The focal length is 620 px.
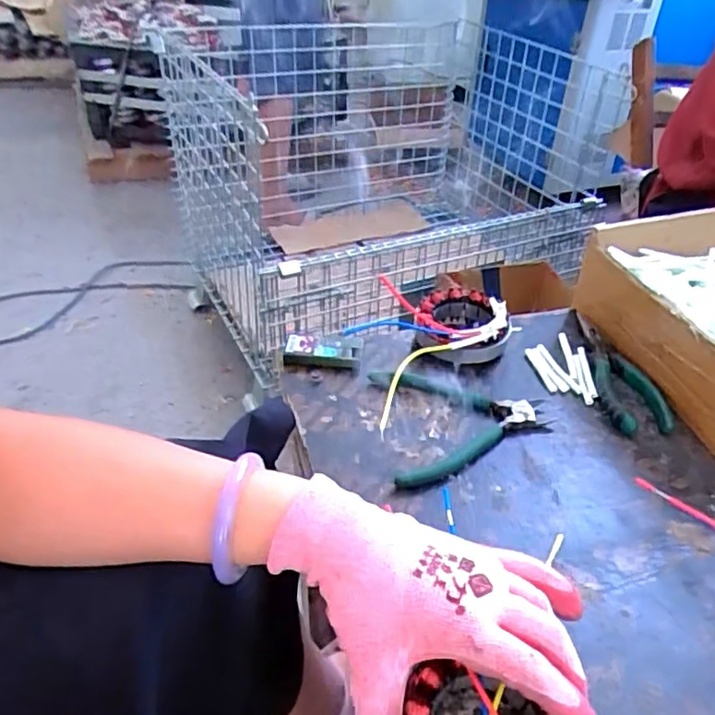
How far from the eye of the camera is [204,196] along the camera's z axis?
1.441 meters

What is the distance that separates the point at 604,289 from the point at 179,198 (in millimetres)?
1207

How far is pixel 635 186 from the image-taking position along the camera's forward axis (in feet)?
3.688

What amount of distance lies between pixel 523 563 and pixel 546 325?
0.309 metres

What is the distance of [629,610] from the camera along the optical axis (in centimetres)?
37.7

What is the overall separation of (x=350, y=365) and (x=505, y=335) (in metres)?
0.139

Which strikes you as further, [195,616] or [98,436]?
[195,616]

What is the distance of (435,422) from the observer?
49.8 cm

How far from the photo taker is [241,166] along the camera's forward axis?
4.252 ft

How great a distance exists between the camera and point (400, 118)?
1.734 metres

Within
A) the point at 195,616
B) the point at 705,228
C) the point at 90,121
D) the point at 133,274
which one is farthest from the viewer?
the point at 90,121

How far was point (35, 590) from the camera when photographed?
35.6 cm

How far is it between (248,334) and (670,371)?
37.59 inches

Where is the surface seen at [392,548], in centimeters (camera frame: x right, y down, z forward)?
(1.8, 9.6, 31.2)

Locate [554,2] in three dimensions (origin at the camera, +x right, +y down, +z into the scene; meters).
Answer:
(0.532, -0.953, 1.652)

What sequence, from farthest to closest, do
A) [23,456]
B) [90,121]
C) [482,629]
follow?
[90,121] → [23,456] → [482,629]

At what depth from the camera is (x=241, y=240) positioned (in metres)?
1.406

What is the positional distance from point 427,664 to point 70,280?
171.0 centimetres

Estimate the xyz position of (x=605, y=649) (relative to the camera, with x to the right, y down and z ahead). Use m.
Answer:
(0.147, 0.173, 0.356)

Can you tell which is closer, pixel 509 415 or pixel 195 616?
pixel 195 616

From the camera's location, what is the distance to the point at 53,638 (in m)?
0.360

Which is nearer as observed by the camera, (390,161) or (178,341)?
(178,341)

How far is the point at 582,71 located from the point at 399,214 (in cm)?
69.3
